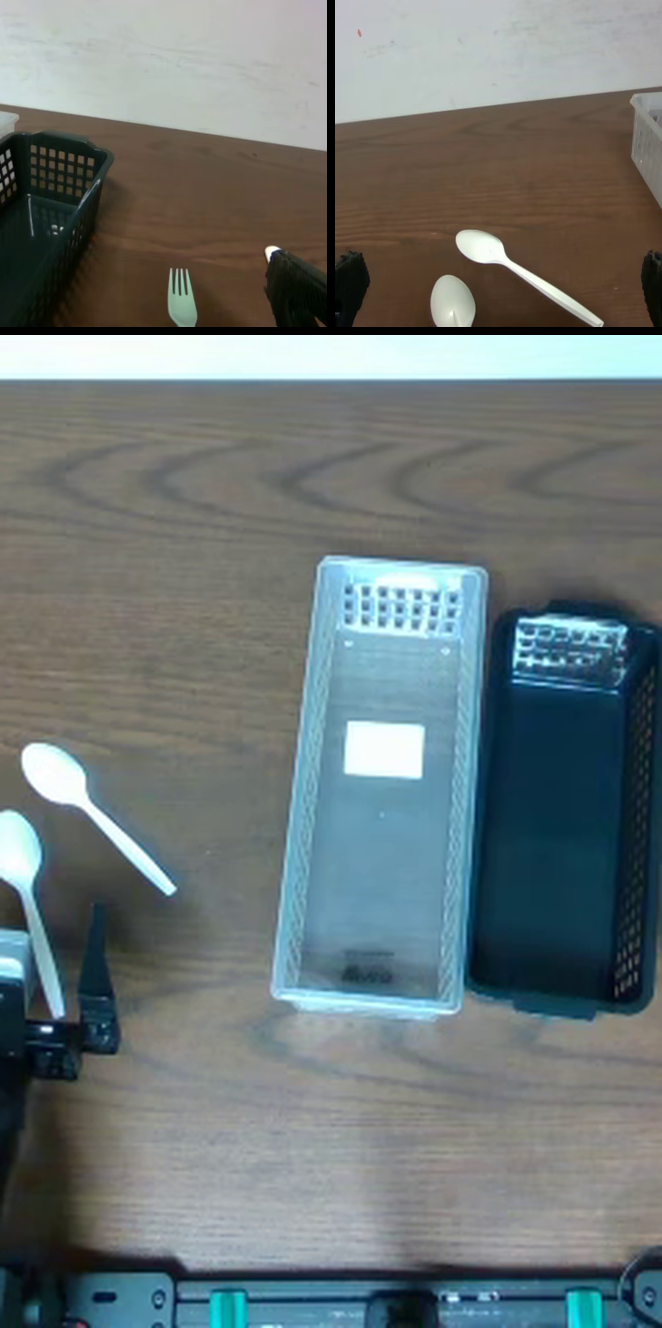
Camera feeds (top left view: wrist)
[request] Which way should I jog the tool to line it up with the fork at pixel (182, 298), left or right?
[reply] right
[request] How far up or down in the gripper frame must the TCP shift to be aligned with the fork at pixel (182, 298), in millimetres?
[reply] 160 mm down
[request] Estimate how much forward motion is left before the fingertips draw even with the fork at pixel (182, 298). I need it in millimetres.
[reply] 127 mm
